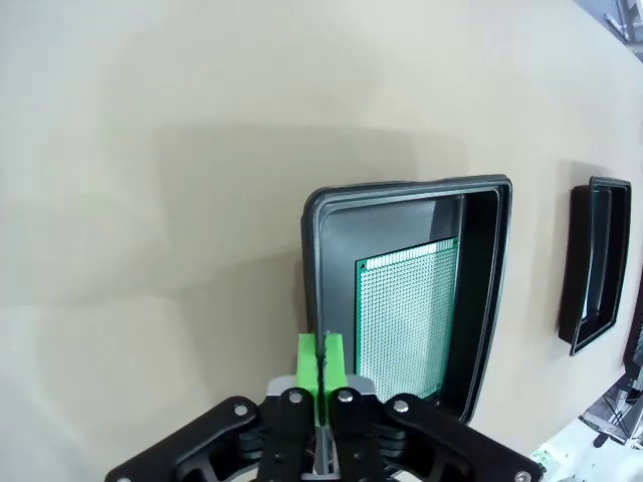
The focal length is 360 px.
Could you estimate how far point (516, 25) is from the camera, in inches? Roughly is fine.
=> The distance between the lens and point (516, 25) is 10 in.
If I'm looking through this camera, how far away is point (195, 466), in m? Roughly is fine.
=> In this image, the depth of point (195, 466) is roughly 0.08 m.
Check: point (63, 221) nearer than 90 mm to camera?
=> No.
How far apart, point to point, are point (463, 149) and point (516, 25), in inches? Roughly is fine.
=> The real-world distance between point (463, 149) and point (516, 25) is approximately 6 in.
